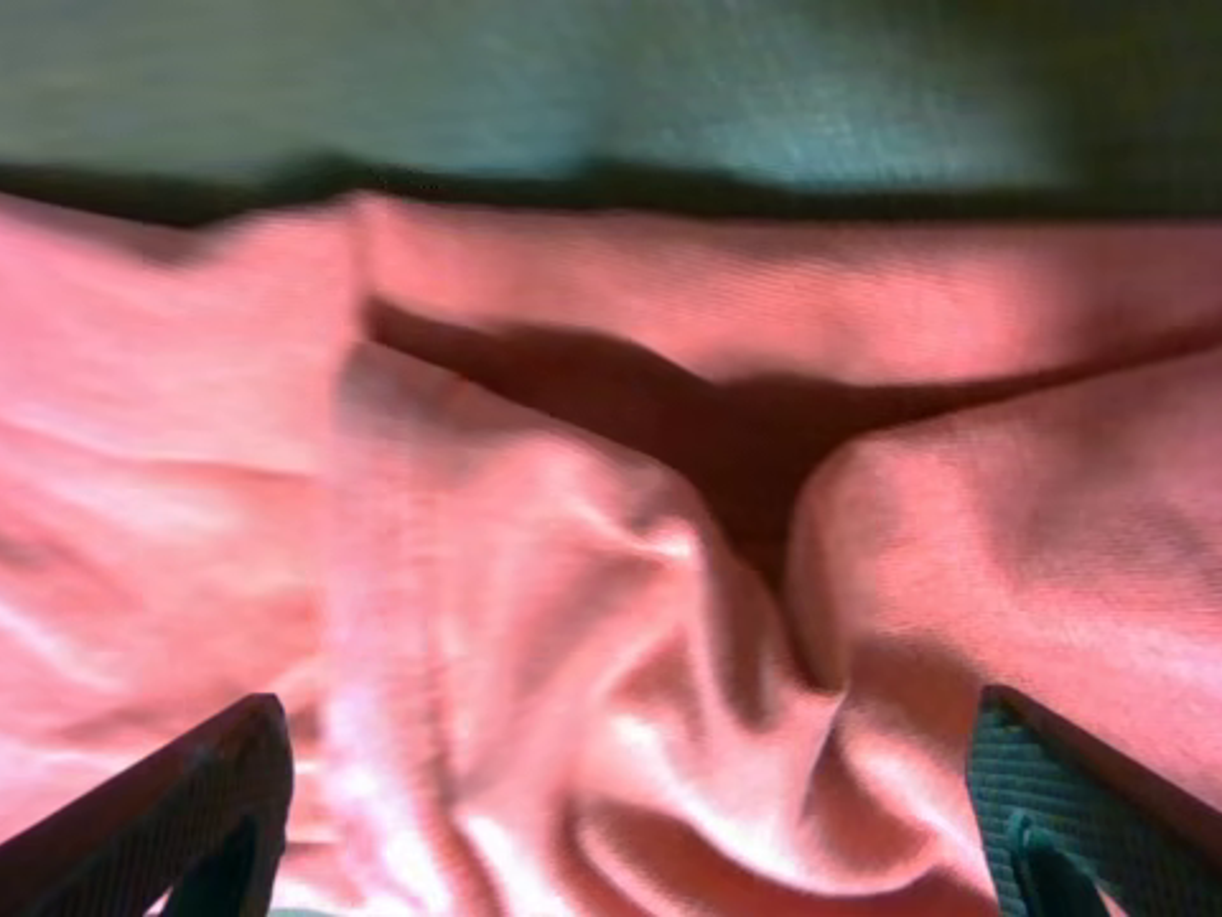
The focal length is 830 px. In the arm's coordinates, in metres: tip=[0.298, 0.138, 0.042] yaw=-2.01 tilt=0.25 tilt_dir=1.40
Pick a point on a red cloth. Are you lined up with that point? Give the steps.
Red cloth: pixel (622, 497)
Where the gripper would land: (673, 600)
Error right in the image ~ -0.008 m
Error up in the image ~ 0.014 m
Image right, in the arm's axes = (cos(yaw), sin(yaw)) = (cos(-2.01), sin(-2.01)) = (-0.425, -0.905)
Image up, in the arm's axes = (-sin(yaw), cos(yaw)) = (0.905, -0.425)
Move = error right * image right + error up * image up = -0.008 * (-0.425, -0.905) + 0.014 * (0.905, -0.425) = (0.016, 0.001) m
Goal = tip + move = (0.298, 0.138) + (0.016, 0.001) = (0.314, 0.139) m
Length of the move = sqrt(0.016**2 + 0.001**2) = 0.016 m
Lined up (within 0.02 m)? 0.016 < 0.02, so yes
